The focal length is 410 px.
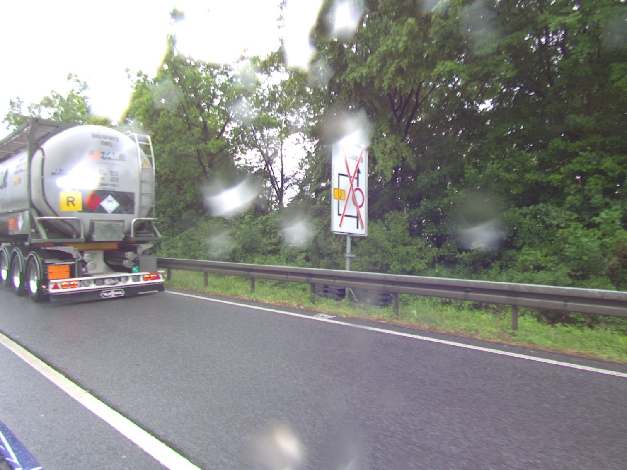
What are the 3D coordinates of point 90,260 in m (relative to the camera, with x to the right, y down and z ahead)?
(-4.54, 0.50, 8.63)

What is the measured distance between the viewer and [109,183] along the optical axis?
830 cm

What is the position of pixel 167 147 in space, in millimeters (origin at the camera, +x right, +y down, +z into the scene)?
(-3253, -1903, 9309)

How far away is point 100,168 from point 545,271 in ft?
29.9

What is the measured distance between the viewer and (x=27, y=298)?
31.8 feet

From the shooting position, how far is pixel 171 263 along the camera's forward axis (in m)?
9.19

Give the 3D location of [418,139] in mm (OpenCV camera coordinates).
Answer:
(2990, -2641, 11608)

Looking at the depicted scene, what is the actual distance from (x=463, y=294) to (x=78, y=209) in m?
7.31

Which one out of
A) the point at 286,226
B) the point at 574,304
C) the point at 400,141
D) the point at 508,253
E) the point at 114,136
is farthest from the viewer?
the point at 286,226

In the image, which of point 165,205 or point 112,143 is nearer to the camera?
point 112,143

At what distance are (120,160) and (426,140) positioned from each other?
780 cm

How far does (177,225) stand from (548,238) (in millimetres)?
8048

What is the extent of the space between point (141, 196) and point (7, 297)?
4545 millimetres

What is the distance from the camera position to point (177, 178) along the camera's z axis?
30.8 ft

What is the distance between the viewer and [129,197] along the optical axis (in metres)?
8.58

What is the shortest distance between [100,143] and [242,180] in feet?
47.8

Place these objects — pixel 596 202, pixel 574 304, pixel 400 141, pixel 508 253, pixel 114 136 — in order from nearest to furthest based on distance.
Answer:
pixel 574 304 → pixel 596 202 → pixel 114 136 → pixel 508 253 → pixel 400 141

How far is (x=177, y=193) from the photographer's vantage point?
372 inches

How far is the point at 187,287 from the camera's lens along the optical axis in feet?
30.4

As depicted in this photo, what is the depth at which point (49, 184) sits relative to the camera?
26.7 ft

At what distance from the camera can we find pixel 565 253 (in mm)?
7605

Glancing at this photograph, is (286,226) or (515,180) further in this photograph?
(286,226)
